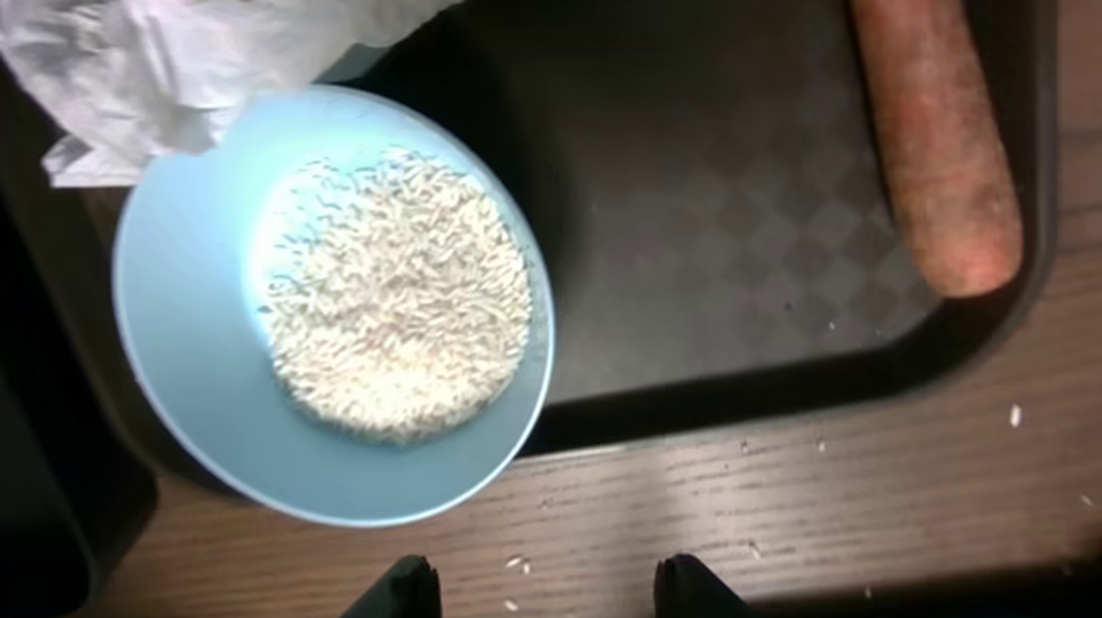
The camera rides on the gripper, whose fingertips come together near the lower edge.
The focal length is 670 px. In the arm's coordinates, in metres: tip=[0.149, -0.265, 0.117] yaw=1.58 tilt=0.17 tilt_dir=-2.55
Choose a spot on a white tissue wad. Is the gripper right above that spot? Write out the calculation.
White tissue wad: pixel (141, 62)
Spot straight below the gripper: (575, 342)
Error right in the picture: about -0.091 m
Error up in the picture: about 0.078 m
Picture right, in the arm's axes = (cos(yaw), sin(yaw)) = (cos(1.58), sin(1.58)) = (-0.009, 1.000)
Picture up, in the arm's axes = (-sin(yaw), cos(yaw)) = (-1.000, -0.009)
Move = error right * picture right + error up * picture up = -0.091 * (-0.009, 1.000) + 0.078 * (-1.000, -0.009) = (-0.077, -0.092) m
Goal = tip + move = (0.149, -0.265) + (-0.077, -0.092) = (0.072, -0.357) m
Distance to move = sqrt((-0.077)^2 + (-0.092)^2) = 0.120 m
Lined up (within 0.02 m)? 0.120 >= 0.02, so no
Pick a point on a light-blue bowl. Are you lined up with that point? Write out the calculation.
Light-blue bowl: pixel (341, 480)
Spot straight below the gripper: (575, 342)
Error right in the picture: about -0.069 m
Error up in the picture: about -0.037 m
Picture right, in the arm's axes = (cos(yaw), sin(yaw)) = (cos(1.58), sin(1.58)) = (-0.009, 1.000)
Picture up, in the arm's axes = (-sin(yaw), cos(yaw)) = (-1.000, -0.009)
Move = error right * picture right + error up * picture up = -0.069 * (-0.009, 1.000) + (-0.037) * (-1.000, -0.009) = (0.038, -0.069) m
Goal = tip + move = (0.149, -0.265) + (0.038, -0.069) = (0.187, -0.334) m
Distance to move = sqrt(0.038^2 + (-0.069)^2) = 0.079 m
Lined up (within 0.02 m)? 0.079 >= 0.02, so no
